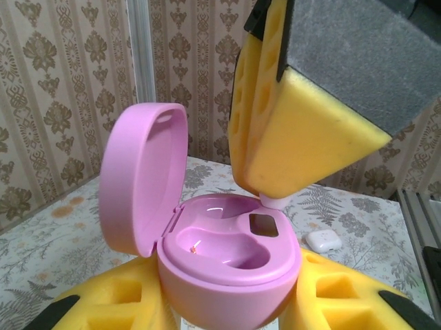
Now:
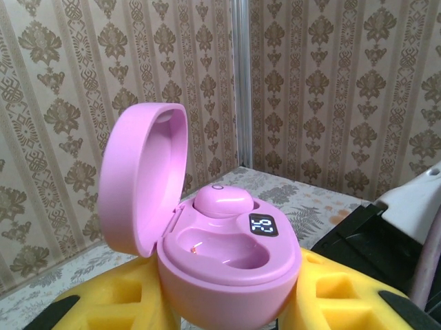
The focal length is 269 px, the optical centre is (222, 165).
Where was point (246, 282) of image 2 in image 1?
moved
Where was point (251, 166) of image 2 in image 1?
hidden
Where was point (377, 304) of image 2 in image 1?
on the gripper
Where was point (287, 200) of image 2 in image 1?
[201, 183]
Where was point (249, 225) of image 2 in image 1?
moved
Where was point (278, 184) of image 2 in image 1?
[190, 165]
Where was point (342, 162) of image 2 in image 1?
hidden
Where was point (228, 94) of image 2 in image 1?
[124, 60]
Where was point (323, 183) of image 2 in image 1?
hidden
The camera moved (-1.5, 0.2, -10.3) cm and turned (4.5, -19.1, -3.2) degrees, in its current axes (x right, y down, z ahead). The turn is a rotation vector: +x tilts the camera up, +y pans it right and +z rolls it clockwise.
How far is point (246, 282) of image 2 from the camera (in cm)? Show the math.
In image 1: it moved, so can't triangulate
Depth by eye: about 5.7 cm
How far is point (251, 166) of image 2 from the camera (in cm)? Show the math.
In image 1: hidden, so can't triangulate
Depth by eye: about 102.9 cm
